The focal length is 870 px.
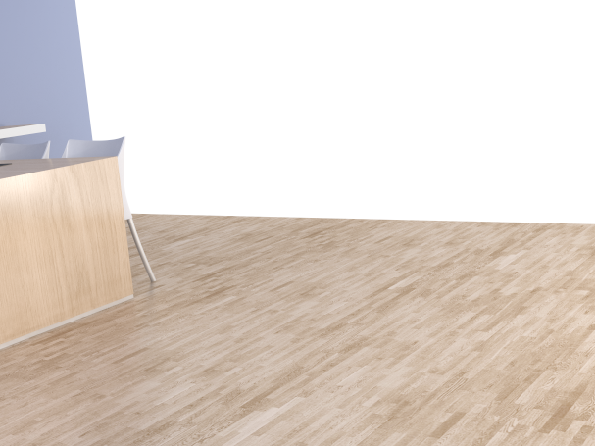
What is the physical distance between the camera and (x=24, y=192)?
3.72 metres

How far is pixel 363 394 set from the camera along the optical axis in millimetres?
2850

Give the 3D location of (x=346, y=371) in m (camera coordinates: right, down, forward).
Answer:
(0.17, 0.51, 3.06)

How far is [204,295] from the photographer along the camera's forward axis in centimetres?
425

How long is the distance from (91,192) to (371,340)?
5.08 feet

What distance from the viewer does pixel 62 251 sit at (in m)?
3.92

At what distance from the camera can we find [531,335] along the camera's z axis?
10.8ft

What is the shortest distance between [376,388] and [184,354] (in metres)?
0.85

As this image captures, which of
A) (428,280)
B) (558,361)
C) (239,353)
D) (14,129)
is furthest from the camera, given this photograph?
(14,129)

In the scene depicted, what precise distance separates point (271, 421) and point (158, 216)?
431cm

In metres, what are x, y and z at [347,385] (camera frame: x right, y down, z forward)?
(0.16, 0.54, 2.93)

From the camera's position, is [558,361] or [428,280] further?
[428,280]

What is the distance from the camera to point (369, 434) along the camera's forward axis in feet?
8.36

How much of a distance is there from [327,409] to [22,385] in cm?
119

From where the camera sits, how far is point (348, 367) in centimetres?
311

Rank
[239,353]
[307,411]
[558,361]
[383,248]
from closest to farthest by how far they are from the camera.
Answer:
[307,411], [558,361], [239,353], [383,248]

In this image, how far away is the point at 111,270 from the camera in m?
4.19

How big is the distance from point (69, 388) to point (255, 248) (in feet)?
7.47

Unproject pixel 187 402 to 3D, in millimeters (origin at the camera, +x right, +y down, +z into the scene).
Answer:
(-365, 595, 2892)

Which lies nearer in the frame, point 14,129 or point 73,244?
point 73,244

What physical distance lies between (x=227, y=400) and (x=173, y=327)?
3.06 ft

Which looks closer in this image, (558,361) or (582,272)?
(558,361)

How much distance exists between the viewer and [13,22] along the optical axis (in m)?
6.45
